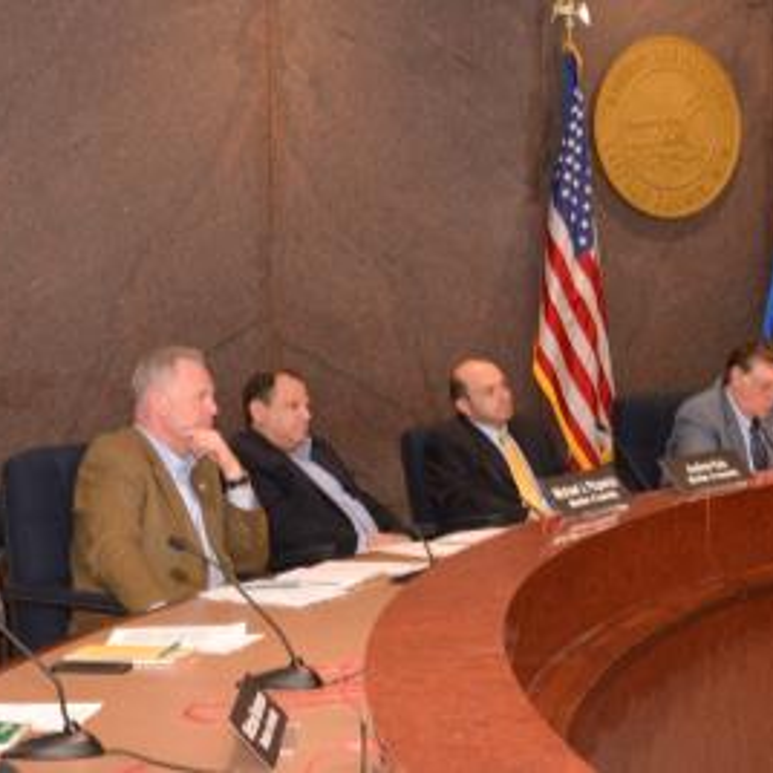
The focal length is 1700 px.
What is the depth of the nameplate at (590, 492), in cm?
380.3
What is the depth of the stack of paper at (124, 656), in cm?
266.0
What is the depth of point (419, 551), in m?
3.836
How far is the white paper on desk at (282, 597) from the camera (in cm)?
320.7
